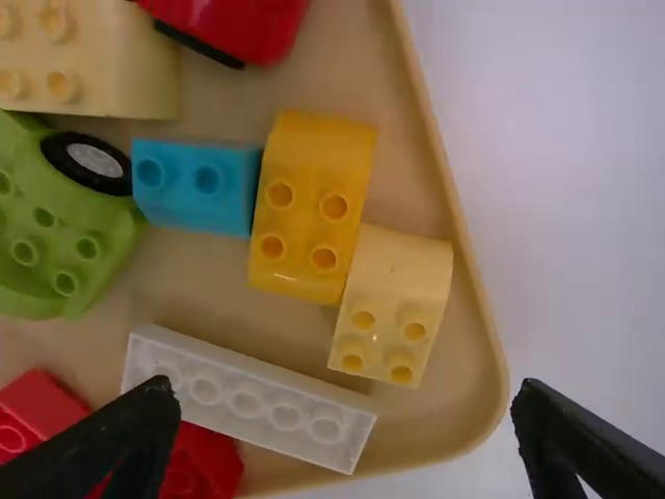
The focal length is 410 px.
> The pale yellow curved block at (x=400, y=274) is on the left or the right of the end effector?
Right.
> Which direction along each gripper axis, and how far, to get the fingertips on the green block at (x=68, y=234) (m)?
Left: 0.089 m, up: 0.021 m and forward: 0.050 m.
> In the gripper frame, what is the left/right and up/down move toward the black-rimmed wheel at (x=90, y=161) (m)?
Left: 0.081 m and up: 0.042 m.
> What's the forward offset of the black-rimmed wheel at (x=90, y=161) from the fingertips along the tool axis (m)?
0.059 m.
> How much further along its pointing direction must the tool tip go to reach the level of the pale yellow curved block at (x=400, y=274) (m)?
0.040 m.
